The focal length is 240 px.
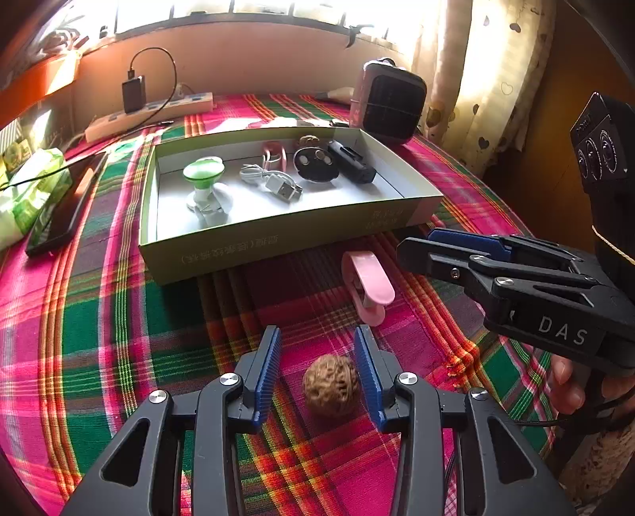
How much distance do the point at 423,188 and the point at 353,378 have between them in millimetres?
196

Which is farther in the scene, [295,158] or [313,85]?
[313,85]

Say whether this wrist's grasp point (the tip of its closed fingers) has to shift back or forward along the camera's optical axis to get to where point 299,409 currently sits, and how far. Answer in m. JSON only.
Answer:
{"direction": "back", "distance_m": 0.022}

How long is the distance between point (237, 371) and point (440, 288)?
0.529ft

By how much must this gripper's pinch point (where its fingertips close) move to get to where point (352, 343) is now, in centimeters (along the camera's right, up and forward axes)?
(2.0, -0.8, 0.6)

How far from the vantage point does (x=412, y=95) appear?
28.5cm

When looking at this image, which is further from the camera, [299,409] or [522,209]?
[522,209]

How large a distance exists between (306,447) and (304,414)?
0.060ft

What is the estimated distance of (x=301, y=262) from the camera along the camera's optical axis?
0.544 feet

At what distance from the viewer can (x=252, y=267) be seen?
0.511 ft

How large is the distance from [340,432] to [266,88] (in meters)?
0.649

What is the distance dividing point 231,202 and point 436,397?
0.558ft

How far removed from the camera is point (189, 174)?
0.153 metres

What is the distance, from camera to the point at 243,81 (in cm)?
43.1

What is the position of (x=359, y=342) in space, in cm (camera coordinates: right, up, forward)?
(1.9, -3.2, 10.5)

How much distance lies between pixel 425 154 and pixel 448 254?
1.178 ft

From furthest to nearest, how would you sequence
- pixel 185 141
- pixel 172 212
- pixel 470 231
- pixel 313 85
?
1. pixel 313 85
2. pixel 470 231
3. pixel 185 141
4. pixel 172 212

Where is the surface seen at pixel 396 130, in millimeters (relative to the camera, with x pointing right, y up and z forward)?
(126, 222, 330)

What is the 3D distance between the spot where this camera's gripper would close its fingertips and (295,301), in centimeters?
2.7

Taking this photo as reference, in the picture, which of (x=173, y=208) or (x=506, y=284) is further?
(x=173, y=208)

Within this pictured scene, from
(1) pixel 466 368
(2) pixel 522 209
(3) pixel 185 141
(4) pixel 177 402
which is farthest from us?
(2) pixel 522 209

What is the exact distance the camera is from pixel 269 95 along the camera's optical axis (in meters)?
0.457

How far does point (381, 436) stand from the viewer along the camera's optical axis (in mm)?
104

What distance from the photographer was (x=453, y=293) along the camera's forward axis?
177mm

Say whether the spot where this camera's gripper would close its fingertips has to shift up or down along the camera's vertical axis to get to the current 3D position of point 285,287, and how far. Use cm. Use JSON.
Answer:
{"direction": "up", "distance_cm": 2.4}

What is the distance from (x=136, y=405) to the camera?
0.087 m

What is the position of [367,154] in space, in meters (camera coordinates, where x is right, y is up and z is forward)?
(0.062, 0.141, 0.273)
